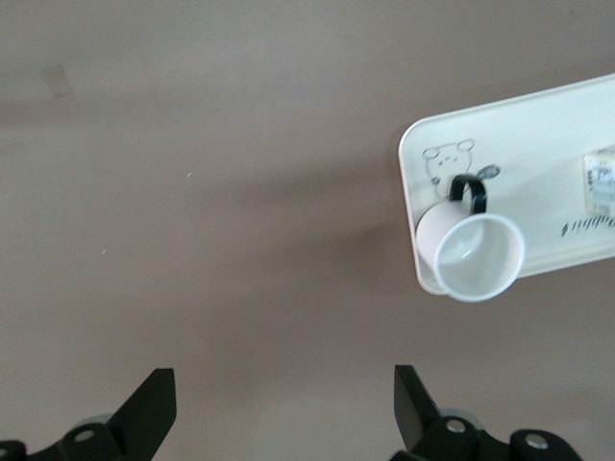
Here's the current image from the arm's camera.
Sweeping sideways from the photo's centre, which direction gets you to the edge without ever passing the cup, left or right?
Left.
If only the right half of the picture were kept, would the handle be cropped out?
No.
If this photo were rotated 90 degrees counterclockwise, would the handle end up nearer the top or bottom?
Top.
